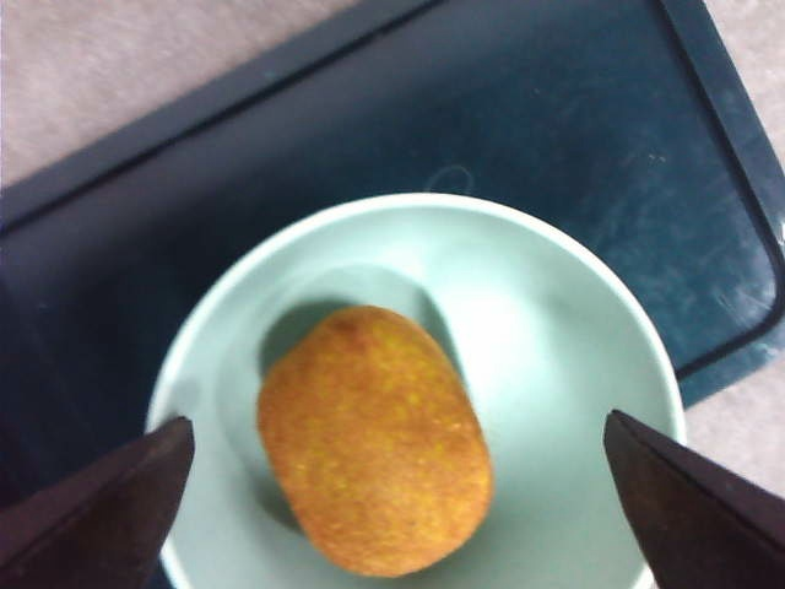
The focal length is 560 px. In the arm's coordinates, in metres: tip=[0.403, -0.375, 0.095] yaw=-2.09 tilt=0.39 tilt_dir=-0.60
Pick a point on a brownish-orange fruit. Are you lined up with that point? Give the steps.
Brownish-orange fruit: at (374, 441)
Going straight down, the gripper lands at: (403, 414)
Gap right in the image ≈ -0.008 m
Gap up in the image ≈ -0.006 m
Image right, in the arm's axes = (cos(yaw), sin(yaw)) = (cos(-2.09), sin(-2.09)) = (-0.496, -0.868)
Image up, in the arm's axes = (-sin(yaw), cos(yaw)) = (0.868, -0.496)
Move = gap right · image right + gap up · image up = -0.008 · (-0.496, -0.868) + (-0.006) · (0.868, -0.496) = (-0.001, 0.010) m
New position = tip + move = (0.403, -0.375) + (-0.001, 0.010) = (0.402, -0.365) m
Length of the move = √((-0.001)² + 0.010²) = 0.010 m
Lined up (within 0.02 m)? 0.010 < 0.02, so yes
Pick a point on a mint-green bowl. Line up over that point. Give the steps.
Mint-green bowl: at (541, 331)
Going straight down, the gripper lands at: (403, 414)
Gap right in the image ≈ 0.045 m
Gap up in the image ≈ 0.020 m
Image right, in the arm's axes = (cos(yaw), sin(yaw)) = (cos(-2.09), sin(-2.09)) = (-0.496, -0.868)
Image up, in the arm's axes = (-sin(yaw), cos(yaw)) = (0.868, -0.496)
Move = gap right · image right + gap up · image up = 0.045 · (-0.496, -0.868) + 0.020 · (0.868, -0.496) = (-0.005, -0.049) m
New position = tip + move = (0.403, -0.375) + (-0.005, -0.049) = (0.398, -0.424) m
Length of the move = √((-0.005)² + (-0.049)²) = 0.049 m
Lined up to begin with (within 0.02 m)? 0.049 ≥ 0.02, so no
